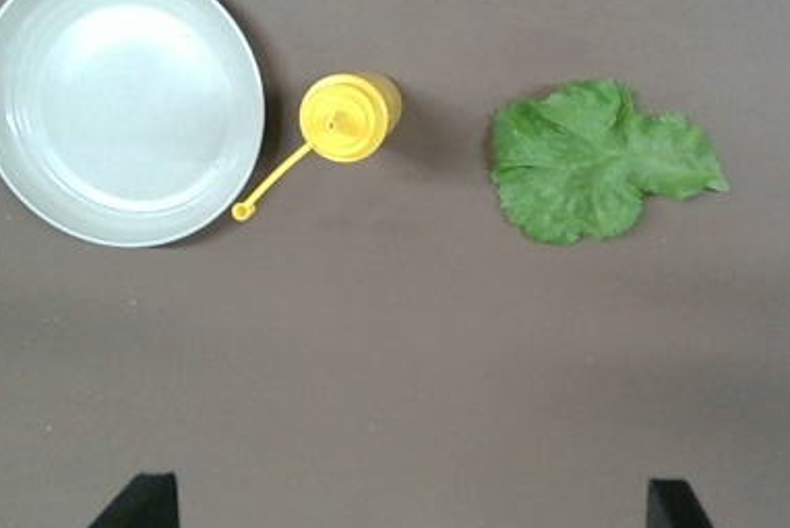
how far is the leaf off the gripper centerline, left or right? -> right by 90 mm
